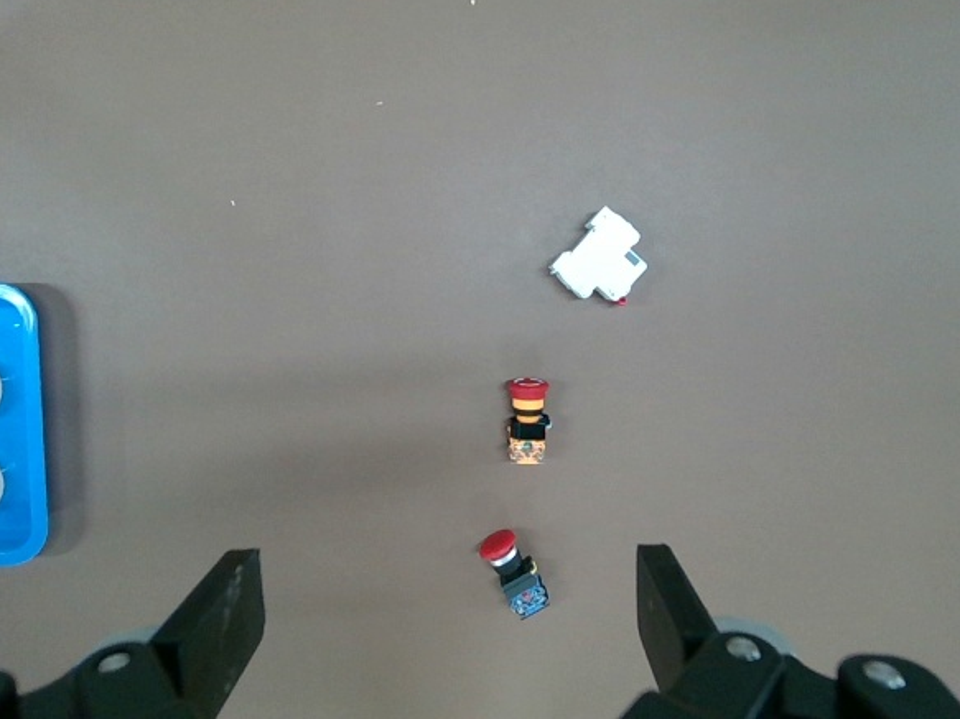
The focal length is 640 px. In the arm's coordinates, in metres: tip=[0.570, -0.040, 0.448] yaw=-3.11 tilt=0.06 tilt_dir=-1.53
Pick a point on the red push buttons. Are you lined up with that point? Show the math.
Red push buttons: at (529, 420)
Spot straight below the gripper: (476, 363)
Gap right in the image ≈ 0.048 m
Gap up in the image ≈ -0.050 m
Image right, in the arm's axes = (cos(yaw), sin(yaw)) = (cos(-3.11), sin(-3.11)) = (-1.000, -0.032)
Image up, in the arm's axes = (-sin(yaw), cos(yaw)) = (0.032, -1.000)
Move = gap right * image right + gap up * image up = 0.048 * (-1.000, -0.032) + (-0.050) * (0.032, -1.000) = (-0.050, 0.048) m
New position = tip + move = (0.570, -0.040) + (-0.050, 0.048) = (0.520, 0.008) m
Distance to move = sqrt((-0.050)^2 + 0.048^2) = 0.069 m
Lined up (within 0.02 m)? 0.069 >= 0.02, so no
